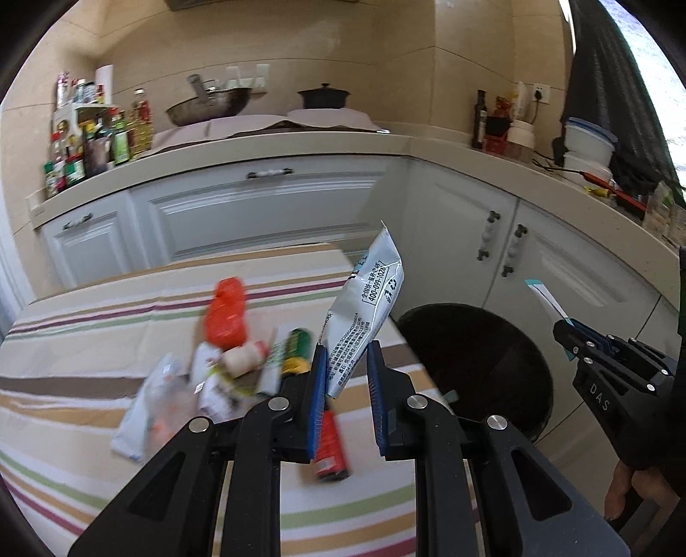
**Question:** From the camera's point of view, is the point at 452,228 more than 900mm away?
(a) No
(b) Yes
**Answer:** (a) No

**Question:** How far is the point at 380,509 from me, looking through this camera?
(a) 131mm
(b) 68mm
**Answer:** (a) 131mm

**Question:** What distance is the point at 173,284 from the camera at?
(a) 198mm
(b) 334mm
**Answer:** (b) 334mm

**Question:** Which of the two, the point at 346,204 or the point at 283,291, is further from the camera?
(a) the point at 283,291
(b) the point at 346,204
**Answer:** (b) the point at 346,204

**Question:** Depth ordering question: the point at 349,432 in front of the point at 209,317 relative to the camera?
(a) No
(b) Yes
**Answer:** (b) Yes

